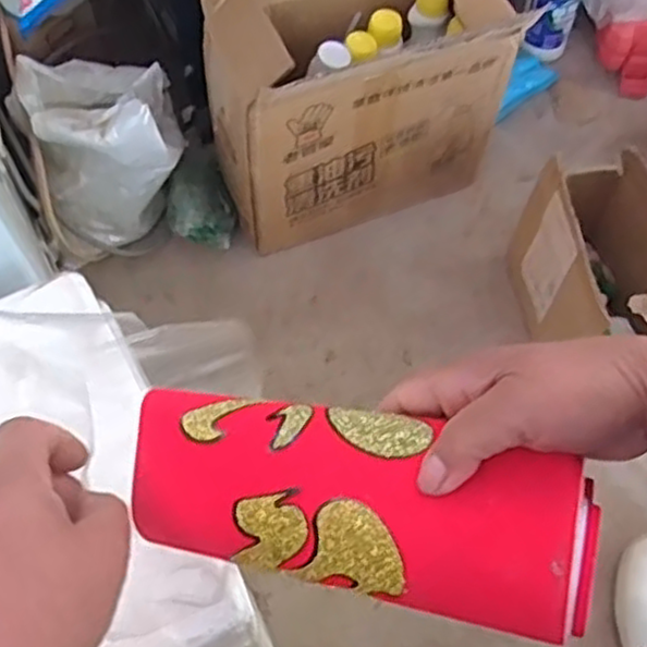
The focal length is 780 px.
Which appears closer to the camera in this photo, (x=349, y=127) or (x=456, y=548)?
(x=456, y=548)

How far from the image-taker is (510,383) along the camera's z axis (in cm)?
30.1

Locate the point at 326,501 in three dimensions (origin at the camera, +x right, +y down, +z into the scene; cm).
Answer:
(0.2, 7.4, 33.1)

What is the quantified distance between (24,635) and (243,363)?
0.187 metres

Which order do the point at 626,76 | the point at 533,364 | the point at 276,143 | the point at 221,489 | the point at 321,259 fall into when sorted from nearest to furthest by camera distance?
the point at 533,364, the point at 221,489, the point at 276,143, the point at 321,259, the point at 626,76

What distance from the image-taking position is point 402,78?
2.178ft

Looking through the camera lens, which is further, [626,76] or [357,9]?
[626,76]

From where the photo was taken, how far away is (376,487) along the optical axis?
12.84 inches

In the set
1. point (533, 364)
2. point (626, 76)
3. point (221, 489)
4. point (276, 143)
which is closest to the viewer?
point (533, 364)

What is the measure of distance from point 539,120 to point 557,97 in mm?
57

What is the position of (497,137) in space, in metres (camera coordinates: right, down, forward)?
(0.215, -0.230, 0.935)

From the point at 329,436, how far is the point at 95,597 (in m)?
0.109

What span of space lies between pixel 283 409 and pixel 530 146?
0.656m

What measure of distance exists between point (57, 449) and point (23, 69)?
0.465 meters

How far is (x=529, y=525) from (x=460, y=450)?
0.040 meters

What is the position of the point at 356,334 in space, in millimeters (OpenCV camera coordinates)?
(37, 11, 819)

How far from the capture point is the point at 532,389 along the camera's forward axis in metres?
0.298

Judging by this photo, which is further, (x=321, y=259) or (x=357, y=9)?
(x=321, y=259)

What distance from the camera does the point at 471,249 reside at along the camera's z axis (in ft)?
2.763

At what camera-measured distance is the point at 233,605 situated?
0.473 meters

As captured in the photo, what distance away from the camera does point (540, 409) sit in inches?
11.68

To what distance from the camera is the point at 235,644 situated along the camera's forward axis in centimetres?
47.1

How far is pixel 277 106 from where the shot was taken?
62.4 cm
